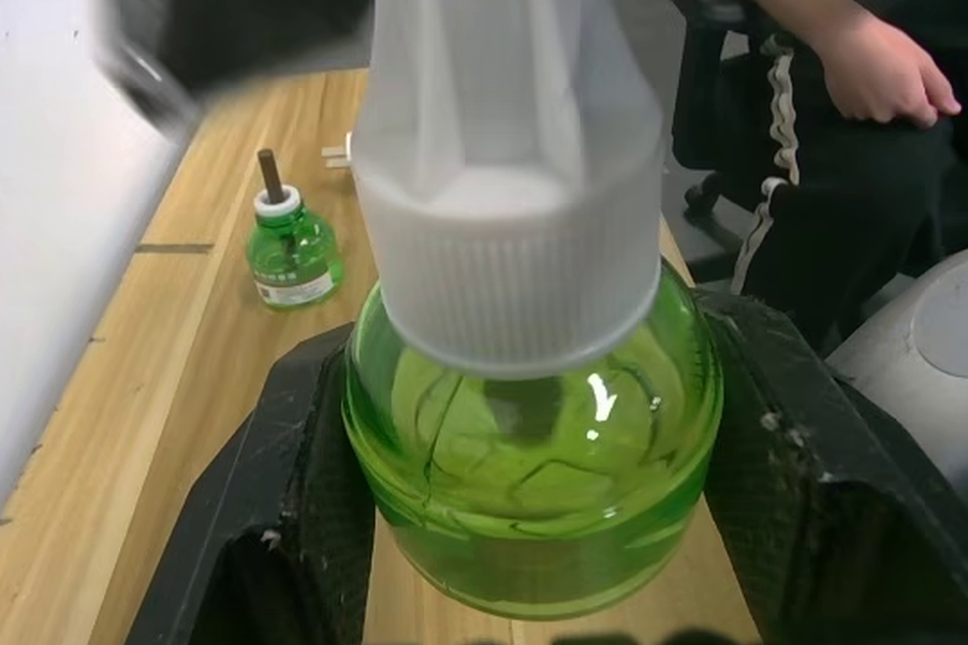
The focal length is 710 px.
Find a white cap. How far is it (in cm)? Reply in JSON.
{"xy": [501, 128], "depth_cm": 5.8}
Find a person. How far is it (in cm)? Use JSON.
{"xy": [861, 58], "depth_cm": 74.1}
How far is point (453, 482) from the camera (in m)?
0.069
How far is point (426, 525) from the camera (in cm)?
7.2
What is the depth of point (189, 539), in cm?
6.3
